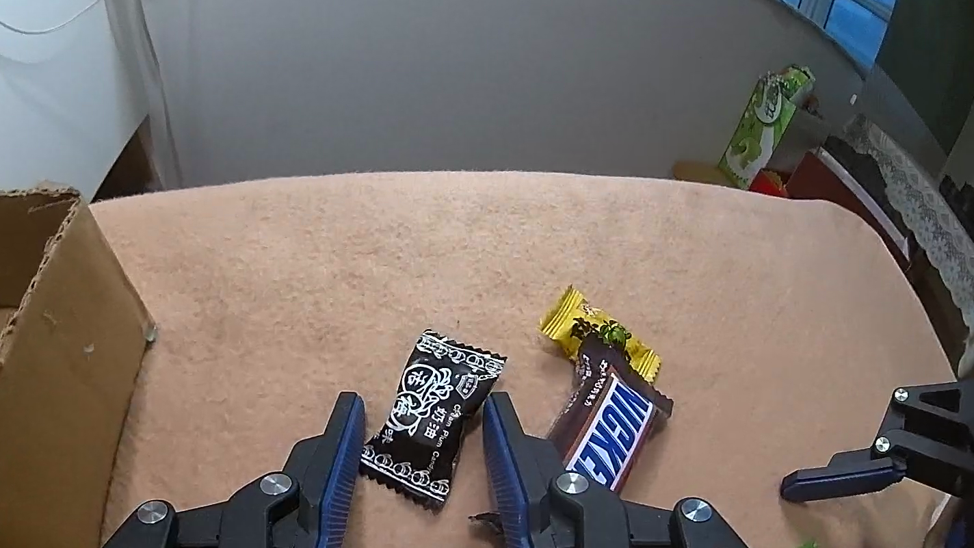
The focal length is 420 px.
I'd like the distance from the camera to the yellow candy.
About 5.4 inches.
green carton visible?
Yes.
